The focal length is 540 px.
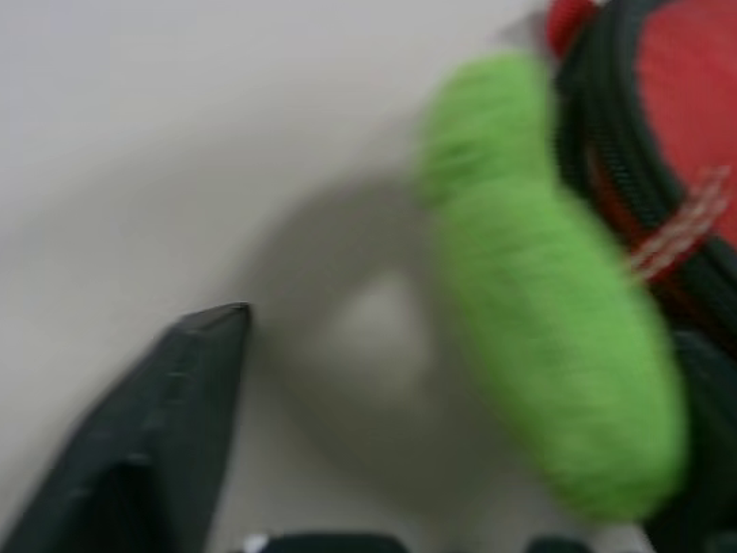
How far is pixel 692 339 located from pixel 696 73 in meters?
0.078

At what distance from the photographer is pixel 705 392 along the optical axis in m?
0.070

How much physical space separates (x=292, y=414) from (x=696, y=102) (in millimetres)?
114

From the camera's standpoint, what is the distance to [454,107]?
0.093 meters

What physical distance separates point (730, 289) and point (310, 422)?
7.6cm

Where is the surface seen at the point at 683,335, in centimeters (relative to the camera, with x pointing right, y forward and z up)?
(4.8, 8.1, -0.9)

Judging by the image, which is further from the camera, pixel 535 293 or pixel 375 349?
pixel 375 349

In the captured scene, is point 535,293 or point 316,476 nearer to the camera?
point 535,293

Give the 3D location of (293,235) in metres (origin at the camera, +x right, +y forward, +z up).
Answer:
(-0.016, 0.118, 0.009)

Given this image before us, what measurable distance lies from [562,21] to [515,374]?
113mm

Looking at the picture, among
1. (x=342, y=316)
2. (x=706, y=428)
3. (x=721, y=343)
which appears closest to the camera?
(x=706, y=428)

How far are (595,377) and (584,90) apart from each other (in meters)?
0.066

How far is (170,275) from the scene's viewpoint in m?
0.111

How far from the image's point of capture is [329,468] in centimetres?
9.5

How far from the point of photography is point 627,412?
68 millimetres

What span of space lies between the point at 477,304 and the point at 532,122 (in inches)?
1.38

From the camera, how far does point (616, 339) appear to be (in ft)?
0.233

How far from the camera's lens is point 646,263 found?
92mm

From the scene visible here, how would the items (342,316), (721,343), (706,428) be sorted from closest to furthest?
(706,428) < (721,343) < (342,316)

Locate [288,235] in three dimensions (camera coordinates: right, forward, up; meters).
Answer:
(-0.018, 0.118, 0.009)

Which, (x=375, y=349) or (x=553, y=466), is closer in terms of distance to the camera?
(x=553, y=466)

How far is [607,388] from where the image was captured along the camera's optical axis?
69 mm

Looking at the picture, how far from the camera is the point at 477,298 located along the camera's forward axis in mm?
79
